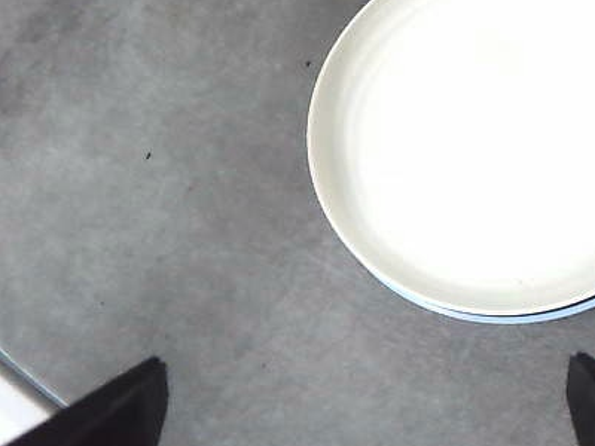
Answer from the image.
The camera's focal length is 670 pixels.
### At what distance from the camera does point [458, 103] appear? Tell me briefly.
Estimated at 0.373 m.

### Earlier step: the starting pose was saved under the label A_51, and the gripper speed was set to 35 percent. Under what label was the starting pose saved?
The starting pose was saved under the label A_51.

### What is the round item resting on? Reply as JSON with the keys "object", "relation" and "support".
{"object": "white round dish", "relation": "on", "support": "grey surface"}

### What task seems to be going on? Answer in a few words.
Unclear, perhaps handling a dish

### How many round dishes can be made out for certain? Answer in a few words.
At least one

